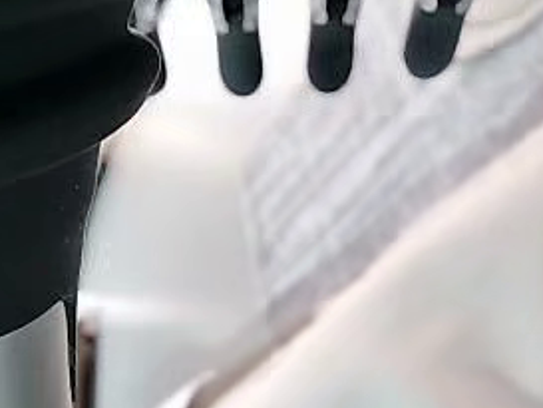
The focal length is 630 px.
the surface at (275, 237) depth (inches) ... 44
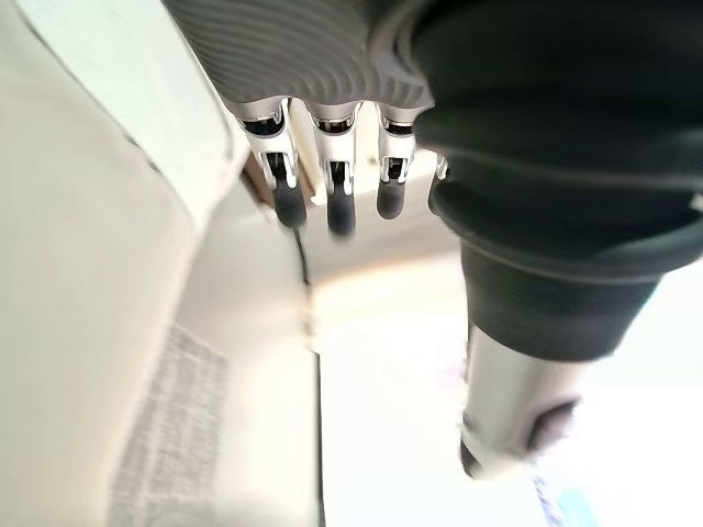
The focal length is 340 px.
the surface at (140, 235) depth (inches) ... 18
